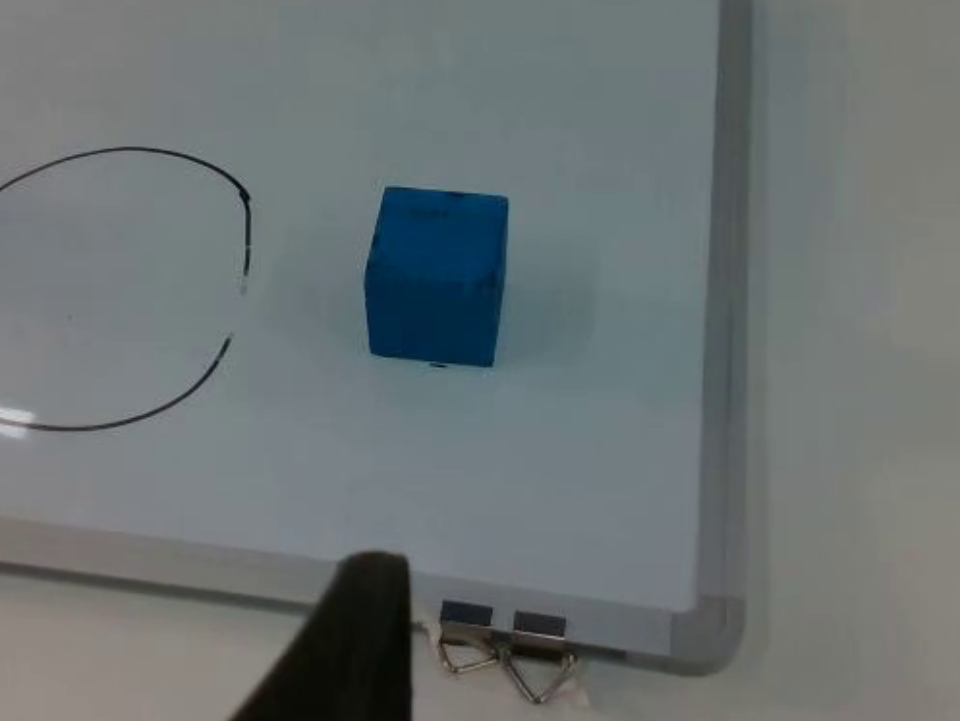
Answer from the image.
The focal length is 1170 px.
### In a NumPy image array indexed as img[row, col] with row 0 at the top, is the row index of the blue cube at pixel (x=435, y=273) smaller than that of the metal binder clip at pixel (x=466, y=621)?
Options: yes | no
yes

### Which would take more wrapping paper to cover completely, the metal binder clip or the blue cube at pixel (x=435, y=273)?
Options: the blue cube | the metal binder clip
the blue cube

### If you read the image row by row starting at the top edge, which of the metal binder clip or the blue cube at pixel (x=435, y=273) comes up first?
Options: the metal binder clip | the blue cube
the blue cube

